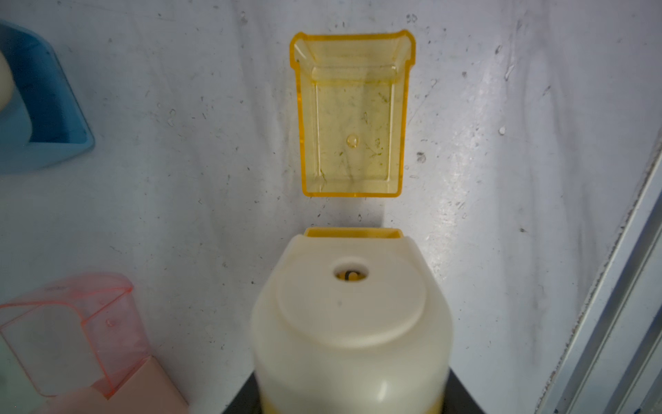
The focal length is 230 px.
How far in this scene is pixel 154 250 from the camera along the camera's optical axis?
0.465 feet

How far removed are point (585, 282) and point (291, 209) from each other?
0.175 metres

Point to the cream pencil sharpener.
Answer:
(350,315)

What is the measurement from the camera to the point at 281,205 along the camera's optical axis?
133mm

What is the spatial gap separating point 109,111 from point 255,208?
0.299ft

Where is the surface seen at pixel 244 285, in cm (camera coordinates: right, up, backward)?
(-6.1, -4.5, -14.4)

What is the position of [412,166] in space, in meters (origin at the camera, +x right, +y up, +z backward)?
(0.037, 0.021, -0.125)

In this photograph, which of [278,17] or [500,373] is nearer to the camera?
[278,17]

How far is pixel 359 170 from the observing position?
0.415 feet

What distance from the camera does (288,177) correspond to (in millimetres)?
129

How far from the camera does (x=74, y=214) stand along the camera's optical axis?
5.47 inches

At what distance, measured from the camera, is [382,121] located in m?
0.121

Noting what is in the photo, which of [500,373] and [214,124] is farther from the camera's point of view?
[500,373]

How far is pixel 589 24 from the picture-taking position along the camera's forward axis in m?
0.108

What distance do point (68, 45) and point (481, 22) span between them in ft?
0.679

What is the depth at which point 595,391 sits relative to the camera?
0.150 metres

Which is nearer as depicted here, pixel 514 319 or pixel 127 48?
pixel 127 48

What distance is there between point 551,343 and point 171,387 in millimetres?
250
